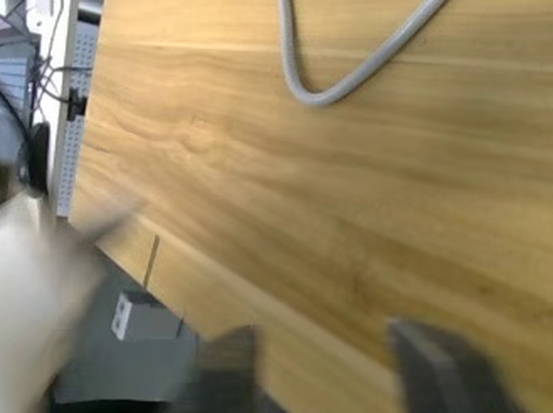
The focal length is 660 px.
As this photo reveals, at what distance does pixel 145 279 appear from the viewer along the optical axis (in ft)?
1.755

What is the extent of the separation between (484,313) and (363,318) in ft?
0.232

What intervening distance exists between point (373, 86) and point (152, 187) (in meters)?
0.264

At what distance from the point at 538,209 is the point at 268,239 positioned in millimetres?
179

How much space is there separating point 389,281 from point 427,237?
30 mm

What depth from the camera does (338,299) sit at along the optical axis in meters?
0.332

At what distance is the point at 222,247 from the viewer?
0.436 m

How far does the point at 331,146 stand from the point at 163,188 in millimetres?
210

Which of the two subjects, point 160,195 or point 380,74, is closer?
point 380,74

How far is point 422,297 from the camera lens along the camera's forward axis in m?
0.286

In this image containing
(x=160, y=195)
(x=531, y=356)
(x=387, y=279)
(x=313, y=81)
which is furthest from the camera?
(x=160, y=195)

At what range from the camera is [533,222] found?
0.806 feet

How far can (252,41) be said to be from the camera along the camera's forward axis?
43.1 centimetres

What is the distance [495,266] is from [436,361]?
0.186 metres

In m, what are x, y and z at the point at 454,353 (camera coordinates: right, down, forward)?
(0.023, 0.019, 0.084)

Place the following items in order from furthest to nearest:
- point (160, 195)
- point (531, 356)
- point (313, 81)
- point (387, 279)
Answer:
1. point (160, 195)
2. point (313, 81)
3. point (387, 279)
4. point (531, 356)

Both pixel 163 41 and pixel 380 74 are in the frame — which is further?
pixel 163 41

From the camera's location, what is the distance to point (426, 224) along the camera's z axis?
290 mm

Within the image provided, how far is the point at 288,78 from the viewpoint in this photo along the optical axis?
1.242 ft

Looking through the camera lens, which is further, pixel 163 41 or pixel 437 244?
pixel 163 41

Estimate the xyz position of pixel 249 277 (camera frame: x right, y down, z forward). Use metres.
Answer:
(-0.016, 0.046, 0.404)

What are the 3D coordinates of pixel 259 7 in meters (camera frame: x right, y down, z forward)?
(-0.010, -0.124, 0.430)

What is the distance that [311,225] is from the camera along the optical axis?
35.7 cm
